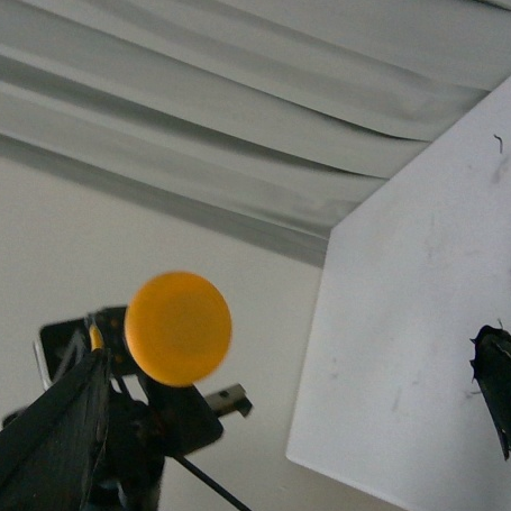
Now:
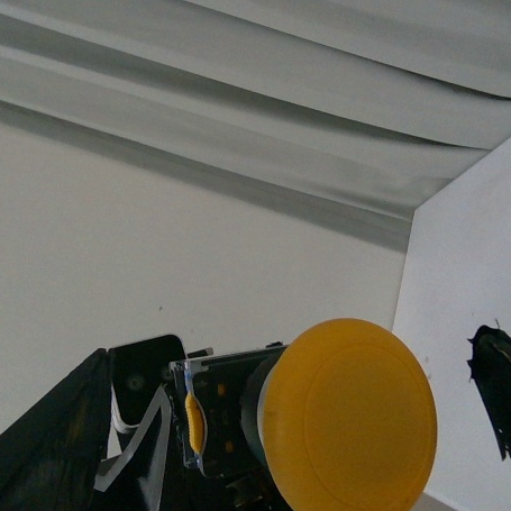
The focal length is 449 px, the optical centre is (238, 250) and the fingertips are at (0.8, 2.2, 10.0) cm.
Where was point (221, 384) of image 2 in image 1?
[113, 320]
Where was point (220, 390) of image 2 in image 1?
[113, 323]
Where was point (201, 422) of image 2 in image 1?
[99, 339]
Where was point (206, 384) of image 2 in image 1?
[103, 319]
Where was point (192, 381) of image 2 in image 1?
[95, 319]
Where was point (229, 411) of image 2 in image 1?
[118, 336]
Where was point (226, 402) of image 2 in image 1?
[116, 331]
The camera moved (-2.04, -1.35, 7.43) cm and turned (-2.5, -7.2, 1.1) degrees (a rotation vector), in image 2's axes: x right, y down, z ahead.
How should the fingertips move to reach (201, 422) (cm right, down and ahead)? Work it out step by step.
Match in image 1: (99, 339)
Lens distortion: small
Corrected for the turn = (99, 339) rotated by (2.5, 7.2, -1.1) degrees = (161, 318)
Shift in y = 318 - 422 = -104 px
Pixels from centre = 318 - 250 = 68 px
Depth = (focal length * move down - pixels from centre * move ahead) / shift = (449 * (-1.35) - 68 * 7.43) / (-104) = (-606.15 - 505.24) / (-104) = -1111.39 / (-104) = 10.7 cm
Right of the camera = (x - centre x) * depth / focal length = (201 - 238) * 10.7 / 449 = -0.9 cm
Down from the camera = (y - centre y) * depth / focal length = (422 - 250) * 10.7 / 449 = 4.1 cm
Offset = (right, down, depth) - fingertips = (-0.9, 4.1, 10.7) - (0.8, 2.2, 10.0) = (-1.7, 1.9, 0.7) cm
Between the fingers? no
